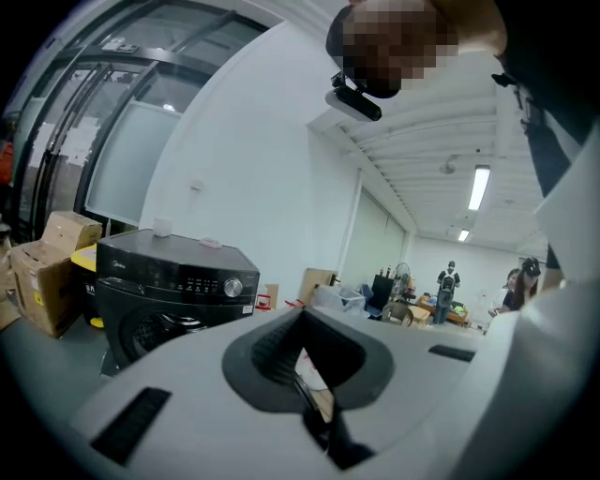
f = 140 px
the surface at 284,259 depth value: 146.1cm
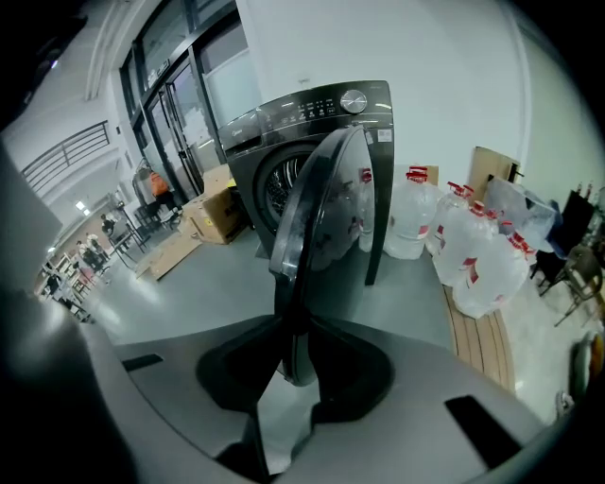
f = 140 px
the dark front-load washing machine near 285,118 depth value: 32.2cm
